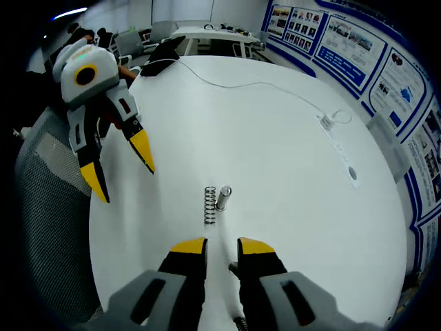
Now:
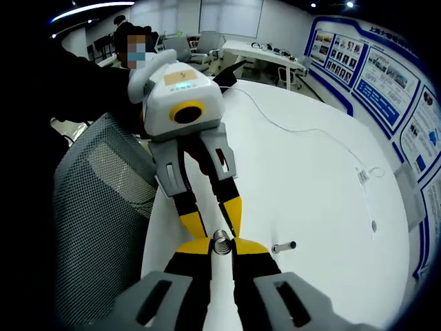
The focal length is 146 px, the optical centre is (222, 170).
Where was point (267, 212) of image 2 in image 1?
[200, 164]
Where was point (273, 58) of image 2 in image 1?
[225, 35]
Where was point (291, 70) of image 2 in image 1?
[246, 45]
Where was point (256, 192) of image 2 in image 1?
[187, 146]
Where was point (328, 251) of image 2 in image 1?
[294, 202]
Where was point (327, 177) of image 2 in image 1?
[278, 123]
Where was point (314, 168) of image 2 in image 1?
[260, 116]
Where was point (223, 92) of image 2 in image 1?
[163, 69]
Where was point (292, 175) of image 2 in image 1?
[231, 124]
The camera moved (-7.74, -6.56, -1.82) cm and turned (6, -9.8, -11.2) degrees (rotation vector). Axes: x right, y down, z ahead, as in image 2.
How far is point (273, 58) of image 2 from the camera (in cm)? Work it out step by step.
In image 1: (225, 35)
Lens distortion: too large to triangulate
Depth ≈ 141.0 cm
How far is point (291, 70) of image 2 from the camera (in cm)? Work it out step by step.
In image 1: (246, 45)
Lens distortion: too large to triangulate
Depth ≈ 165.7 cm
